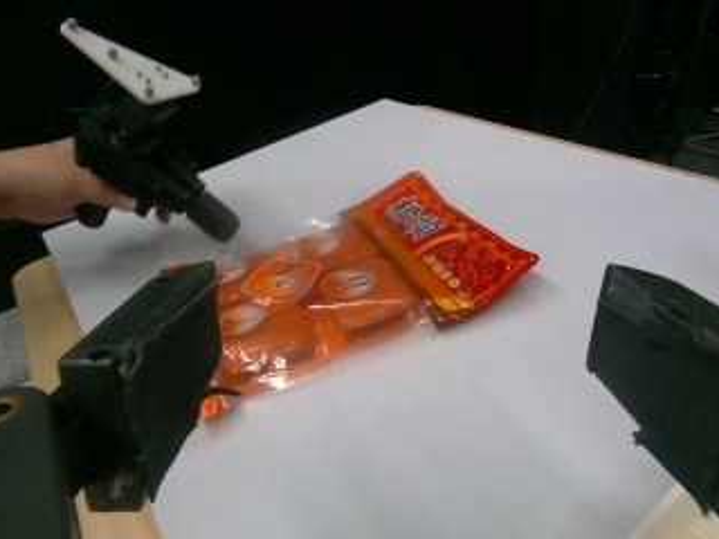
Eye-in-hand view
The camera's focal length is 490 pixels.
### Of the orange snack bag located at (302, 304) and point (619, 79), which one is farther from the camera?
point (619, 79)

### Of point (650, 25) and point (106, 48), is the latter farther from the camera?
no

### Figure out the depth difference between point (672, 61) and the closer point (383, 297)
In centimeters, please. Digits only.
117.8

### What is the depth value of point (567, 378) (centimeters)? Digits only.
28.5

